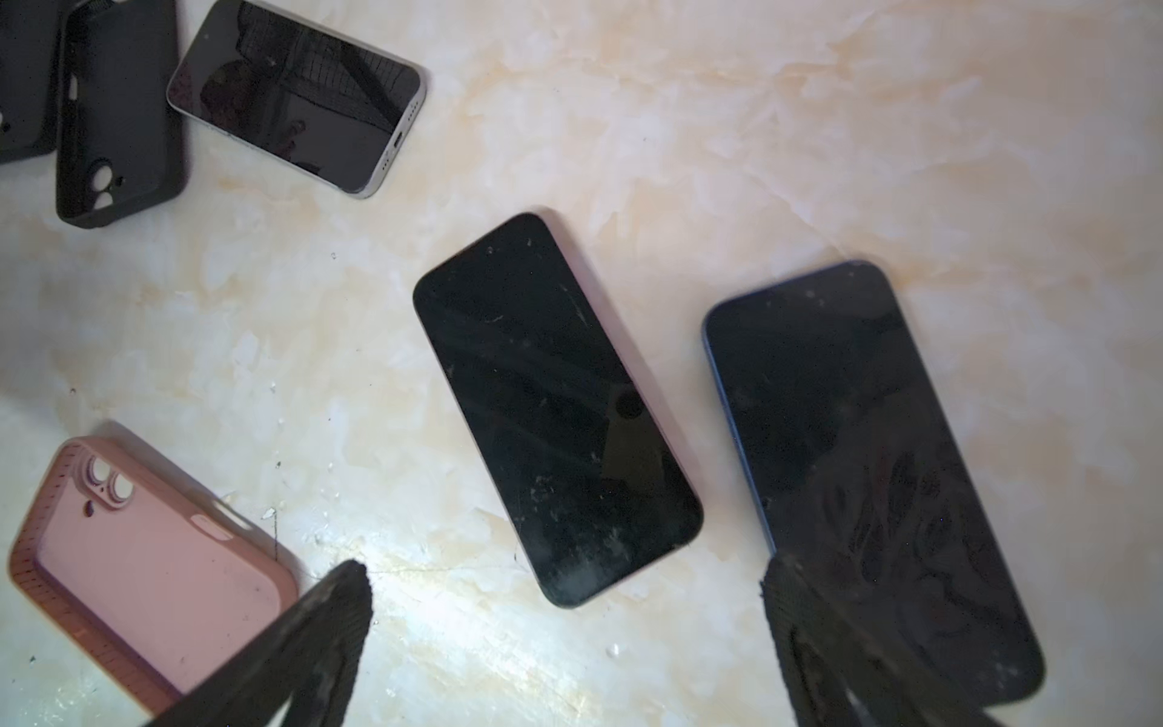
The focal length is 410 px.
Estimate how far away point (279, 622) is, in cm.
7.3
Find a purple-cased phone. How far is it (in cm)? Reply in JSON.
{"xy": [554, 409], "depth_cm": 17.2}
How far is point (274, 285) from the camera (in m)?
0.213
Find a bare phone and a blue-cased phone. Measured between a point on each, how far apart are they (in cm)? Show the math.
Bare phone: at (295, 94), depth ≈ 22.0 cm
Blue-cased phone: at (868, 471), depth ≈ 14.7 cm
Difference in the image plane ≈ 30.6 cm
Depth difference = 22.0 - 14.7 = 7.3 cm
Straight-line distance = √(difference in the image plane² + depth difference²) = √(30.6² + 7.3²) = 31.5 cm
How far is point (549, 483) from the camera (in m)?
0.168
